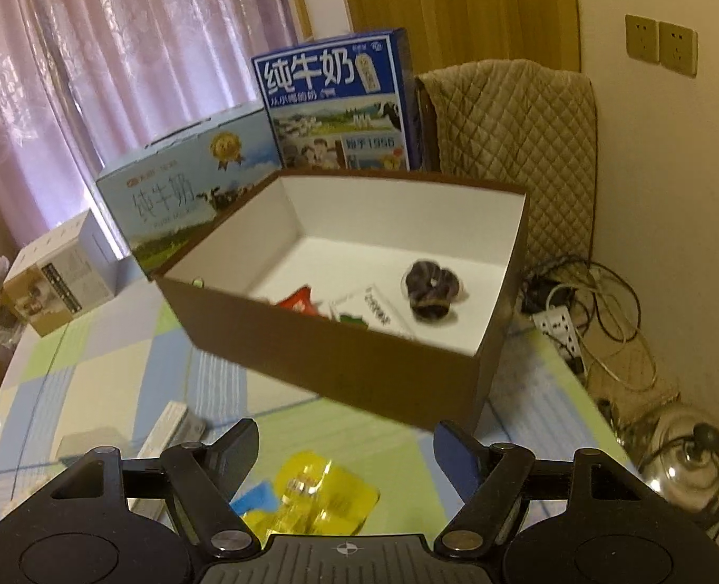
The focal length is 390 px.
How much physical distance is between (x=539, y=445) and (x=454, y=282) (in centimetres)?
19.5

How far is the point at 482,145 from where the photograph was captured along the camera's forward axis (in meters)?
0.684

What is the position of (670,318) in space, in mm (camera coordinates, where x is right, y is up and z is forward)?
(673, -35, 655)

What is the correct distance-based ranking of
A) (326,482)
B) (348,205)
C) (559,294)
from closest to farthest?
1. (326,482)
2. (348,205)
3. (559,294)

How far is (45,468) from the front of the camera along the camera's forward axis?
1.117 feet

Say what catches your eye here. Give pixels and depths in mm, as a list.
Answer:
- yellow packet (318, 495): 275 mm
- brown box (347, 358): 302 mm
- dark scrunchie (431, 289): 414 mm
- checked cloth (99, 368): 464 mm

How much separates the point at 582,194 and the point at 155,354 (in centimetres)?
90.5

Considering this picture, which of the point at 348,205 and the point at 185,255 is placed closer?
the point at 185,255

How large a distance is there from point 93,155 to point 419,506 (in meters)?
1.591

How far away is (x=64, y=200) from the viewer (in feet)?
4.204

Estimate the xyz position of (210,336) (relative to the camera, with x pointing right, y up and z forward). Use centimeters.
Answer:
(-16.4, -4.7, 40.9)

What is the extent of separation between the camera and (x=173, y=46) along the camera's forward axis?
1.131 meters

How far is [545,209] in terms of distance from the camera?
0.796 m

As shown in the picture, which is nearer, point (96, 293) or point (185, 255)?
point (185, 255)

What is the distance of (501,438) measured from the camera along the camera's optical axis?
30.7 centimetres

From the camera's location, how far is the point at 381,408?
334 millimetres

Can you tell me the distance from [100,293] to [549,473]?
0.699m

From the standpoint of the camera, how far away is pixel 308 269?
54.2 cm
